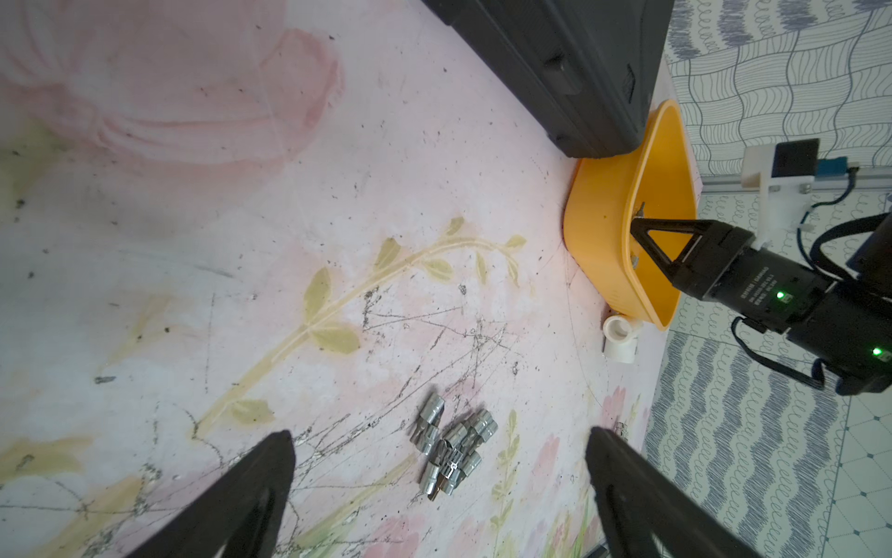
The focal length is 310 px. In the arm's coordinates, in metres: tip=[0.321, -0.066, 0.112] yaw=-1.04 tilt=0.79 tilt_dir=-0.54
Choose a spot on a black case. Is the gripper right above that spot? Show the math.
Black case: pixel (574, 55)
Going straight down, the gripper lands at: (320, 356)
Gap right in the picture: about 0.128 m
Gap up in the picture: about 0.155 m
Picture right, in the arm's axes = (cos(yaw), sin(yaw)) = (cos(-1.04), sin(-1.04)) = (0.506, -0.862)
Picture up, in the arm's axes = (-sin(yaw), cos(yaw)) = (0.862, 0.506)
Move = gap right * picture right + gap up * picture up = 0.128 * (0.506, -0.862) + 0.155 * (0.862, 0.506) = (0.198, -0.032) m
Goal = tip + move = (0.321, -0.066) + (0.198, -0.032) = (0.519, -0.098) m
Length of the move = sqrt(0.198^2 + (-0.032)^2) = 0.201 m
Lined up (within 0.02 m)? 0.201 >= 0.02, so no
